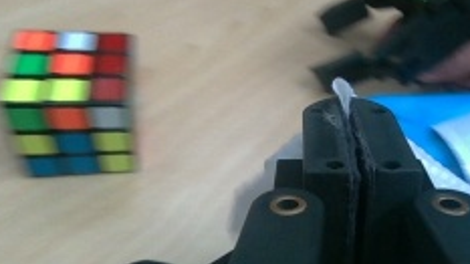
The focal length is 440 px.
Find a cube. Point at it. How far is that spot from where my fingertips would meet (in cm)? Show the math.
Where the fingertips would meet: at (342, 146), depth ≈ 11.2 cm
Cube: at (65, 85), depth ≈ 20.8 cm
Ahead = object depth - fingertip depth = 20.8 - 11.2 = 9.6 cm
Right of the fingertips ≈ -12.3 cm
Down from the fingertips ≈ -2.3 cm
Distance = sqrt(ahead^2 + right^2 + down^2) = sqrt(9.6^2 + (-12.3)^2 + (-2.3)^2) = 15.8 cm
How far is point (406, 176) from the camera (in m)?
0.076
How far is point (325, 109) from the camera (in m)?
0.106
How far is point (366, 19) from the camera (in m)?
0.363
